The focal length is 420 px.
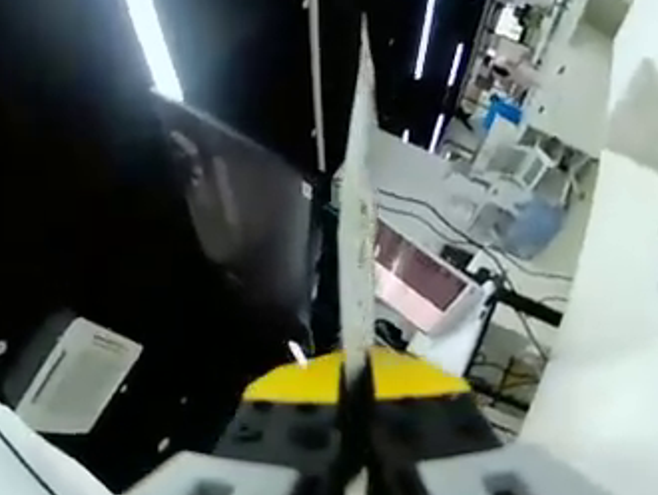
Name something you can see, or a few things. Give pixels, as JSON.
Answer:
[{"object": "thin flat packet", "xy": [361, 212]}]

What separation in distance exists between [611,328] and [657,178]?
209mm

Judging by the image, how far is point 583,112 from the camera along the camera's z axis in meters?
2.33

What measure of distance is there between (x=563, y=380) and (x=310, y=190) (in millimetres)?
439

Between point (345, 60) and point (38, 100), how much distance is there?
123.94 inches

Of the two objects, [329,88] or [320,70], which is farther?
[329,88]

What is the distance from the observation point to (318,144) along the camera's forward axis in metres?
4.25

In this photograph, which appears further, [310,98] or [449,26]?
[449,26]

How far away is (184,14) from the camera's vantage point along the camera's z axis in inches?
83.60

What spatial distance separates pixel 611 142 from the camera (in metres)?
0.17

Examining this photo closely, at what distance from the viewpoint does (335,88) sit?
4.15 meters

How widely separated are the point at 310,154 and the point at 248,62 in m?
1.62

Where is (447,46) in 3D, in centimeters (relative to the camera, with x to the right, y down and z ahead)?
(159.4, -266.3, 499.4)

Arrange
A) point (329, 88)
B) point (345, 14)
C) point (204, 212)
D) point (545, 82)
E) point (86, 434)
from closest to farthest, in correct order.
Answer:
point (204, 212) → point (545, 82) → point (86, 434) → point (345, 14) → point (329, 88)

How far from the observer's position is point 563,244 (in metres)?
2.94

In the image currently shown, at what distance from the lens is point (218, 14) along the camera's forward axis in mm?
2321

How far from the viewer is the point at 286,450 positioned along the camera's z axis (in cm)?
7.4

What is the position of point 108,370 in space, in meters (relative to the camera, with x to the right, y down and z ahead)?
(-1.615, 0.972, 2.709)
